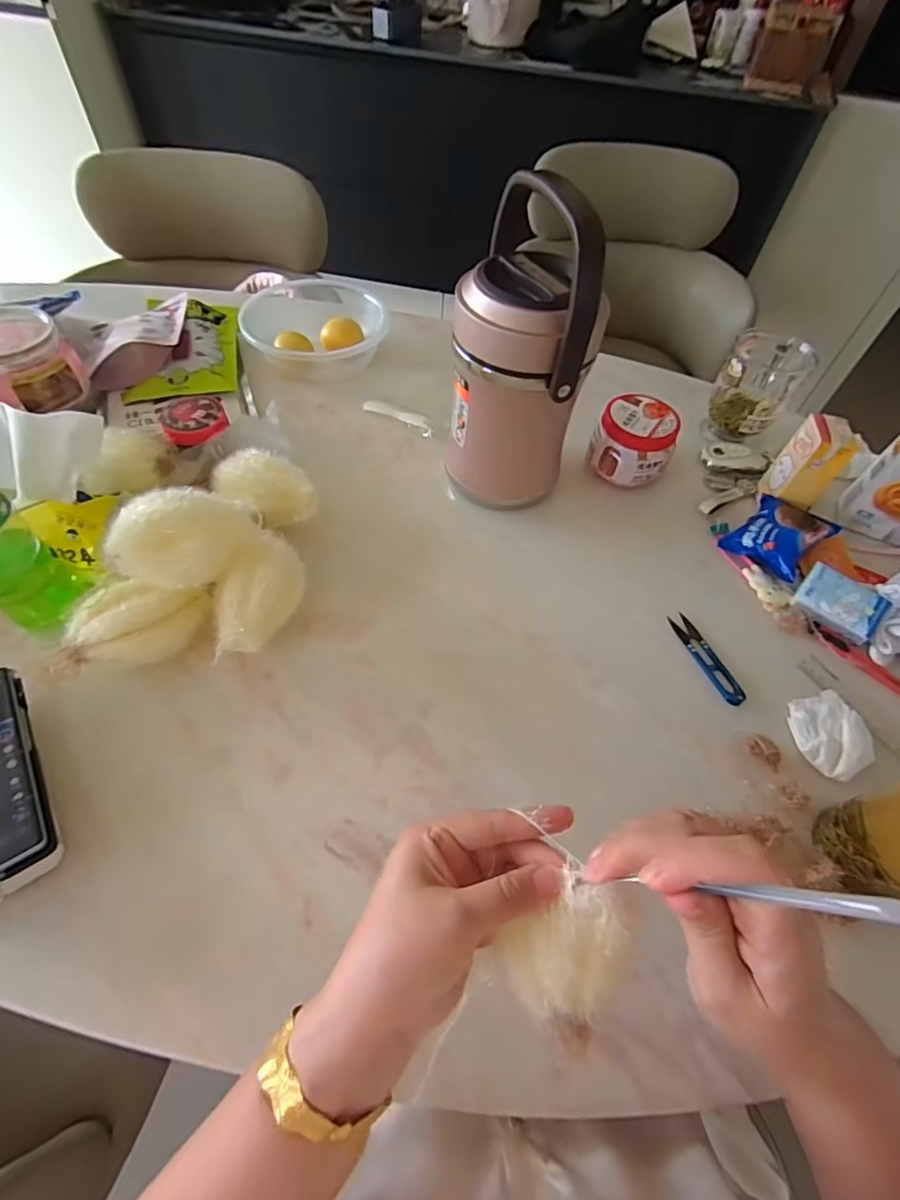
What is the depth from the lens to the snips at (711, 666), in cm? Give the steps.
Opposite edges: (669, 616), (737, 706)
Actual size across the view ≈ 10.7 cm
Size in the image = √((737 - 669)² + (706 - 616)²) = 113 px
Focal length ≈ 520 px
Distance = focal length × actual size / size in the image = 520 × 10.7 / 113 = 49.2 cm
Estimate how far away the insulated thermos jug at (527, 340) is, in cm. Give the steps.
Opposite edges: (571, 182), (468, 499)
Actual size across the view ≈ 32.8 cm
Size in the image = √((571 - 468)² + (499 - 182)²) = 333 px
Distance = focal length × actual size / size in the image = 520 × 32.8 / 333 = 51.2 cm
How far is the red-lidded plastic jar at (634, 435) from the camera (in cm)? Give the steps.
Opposite edges: (649, 396), (616, 487)
Actual size across the view ≈ 11.5 cm
Size in the image = √((649 - 616)² + (487 - 396)²) = 97 px
Distance = focal length × actual size / size in the image = 520 × 11.5 / 97 = 61.6 cm
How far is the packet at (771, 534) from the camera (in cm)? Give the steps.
Opposite edges: (717, 546), (838, 527)
Actual size across the view ≈ 13.3 cm
Size in the image = √((838 - 717)² + (546 - 527)²) = 122 px
Distance = focal length × actual size / size in the image = 520 × 13.3 / 122 = 56.7 cm
